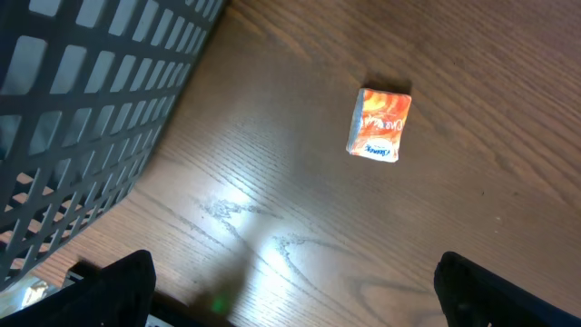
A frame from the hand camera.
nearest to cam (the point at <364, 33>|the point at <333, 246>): the point at <364, 33>
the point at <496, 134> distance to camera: 34.0 cm
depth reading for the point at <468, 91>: 33.1 cm
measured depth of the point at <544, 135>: 33.6 cm
